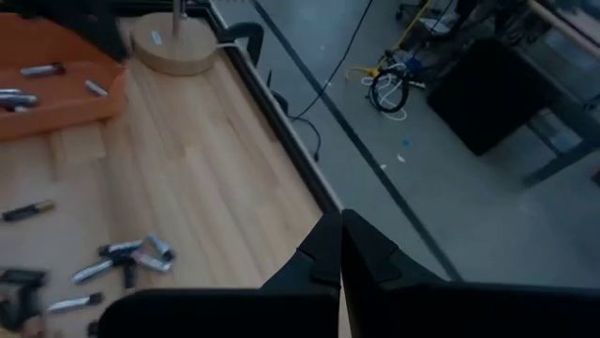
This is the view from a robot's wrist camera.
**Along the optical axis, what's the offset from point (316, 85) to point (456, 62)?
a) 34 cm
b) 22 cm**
a

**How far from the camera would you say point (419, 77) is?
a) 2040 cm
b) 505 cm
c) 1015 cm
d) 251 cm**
d

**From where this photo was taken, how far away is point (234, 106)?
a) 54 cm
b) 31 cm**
a

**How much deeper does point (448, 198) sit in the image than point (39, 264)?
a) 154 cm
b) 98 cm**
a

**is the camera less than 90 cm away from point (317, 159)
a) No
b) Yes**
a

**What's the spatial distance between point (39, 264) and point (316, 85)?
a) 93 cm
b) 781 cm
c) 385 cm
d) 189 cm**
d

